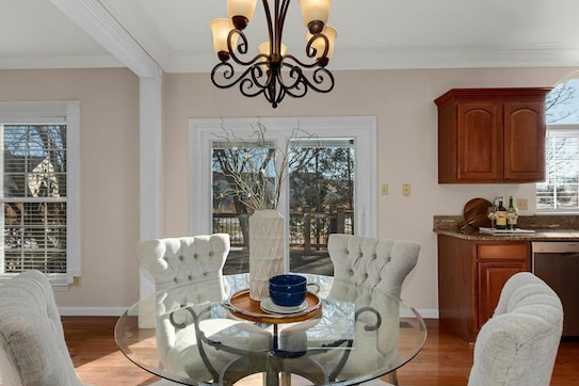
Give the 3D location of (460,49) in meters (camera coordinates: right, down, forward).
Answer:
(1.61, -1.35, 3.39)

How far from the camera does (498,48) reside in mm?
3397

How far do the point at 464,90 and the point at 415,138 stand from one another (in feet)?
1.94

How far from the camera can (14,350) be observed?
28.1 inches

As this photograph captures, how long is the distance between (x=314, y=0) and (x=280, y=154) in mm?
2070

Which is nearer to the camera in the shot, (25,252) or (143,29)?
(143,29)

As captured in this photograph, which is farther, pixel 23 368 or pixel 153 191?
pixel 153 191

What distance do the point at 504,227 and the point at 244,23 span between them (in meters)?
2.95

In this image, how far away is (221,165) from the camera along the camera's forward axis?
3.52 metres

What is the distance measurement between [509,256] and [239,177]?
95.9 inches

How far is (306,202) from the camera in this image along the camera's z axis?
3.52m

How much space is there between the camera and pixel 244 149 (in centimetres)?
328

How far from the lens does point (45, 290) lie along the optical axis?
109 centimetres

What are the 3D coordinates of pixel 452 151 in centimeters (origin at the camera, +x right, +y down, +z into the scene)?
(145, -36, 319)

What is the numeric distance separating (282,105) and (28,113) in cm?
257

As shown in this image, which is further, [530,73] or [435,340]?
[530,73]

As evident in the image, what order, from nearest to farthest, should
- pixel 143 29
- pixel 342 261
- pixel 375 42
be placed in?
1. pixel 342 261
2. pixel 143 29
3. pixel 375 42

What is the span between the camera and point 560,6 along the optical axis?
107 inches

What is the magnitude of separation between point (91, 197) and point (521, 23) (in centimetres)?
418

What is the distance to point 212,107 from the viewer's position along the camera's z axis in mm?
3485

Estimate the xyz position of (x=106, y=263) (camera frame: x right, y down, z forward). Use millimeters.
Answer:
(-1850, 715, 3440)

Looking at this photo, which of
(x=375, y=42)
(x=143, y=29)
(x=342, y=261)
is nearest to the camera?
(x=342, y=261)

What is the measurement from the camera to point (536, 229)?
3382 mm
